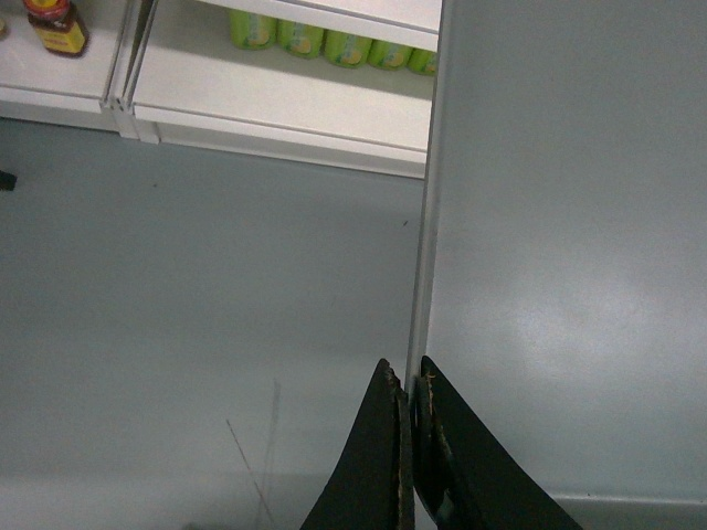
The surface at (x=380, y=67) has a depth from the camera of 37.6 inches.
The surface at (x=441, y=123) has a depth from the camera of 4.7 inches.
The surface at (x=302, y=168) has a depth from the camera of 40.0 inches.
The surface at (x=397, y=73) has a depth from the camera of 38.6 inches.
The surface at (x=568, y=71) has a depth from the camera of 5.2 inches.
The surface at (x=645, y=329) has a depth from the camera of 4.8 inches.
